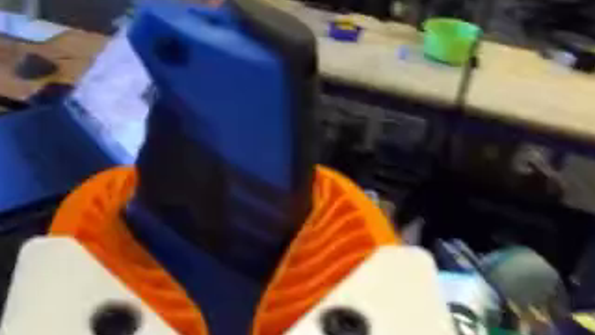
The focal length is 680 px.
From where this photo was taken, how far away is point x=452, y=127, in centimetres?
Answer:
The depth of point x=452, y=127 is 216.6 cm.
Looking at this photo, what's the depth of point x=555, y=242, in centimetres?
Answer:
Point x=555, y=242 has a depth from the camera of 222.0 cm.
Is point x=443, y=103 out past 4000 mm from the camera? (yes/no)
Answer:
no
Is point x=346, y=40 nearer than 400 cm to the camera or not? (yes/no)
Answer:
yes
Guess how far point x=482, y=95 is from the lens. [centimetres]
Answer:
The distance between the lens and point x=482, y=95 is 228.1 cm.
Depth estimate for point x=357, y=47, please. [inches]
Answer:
Looking through the camera, point x=357, y=47 is about 101.4 in away.
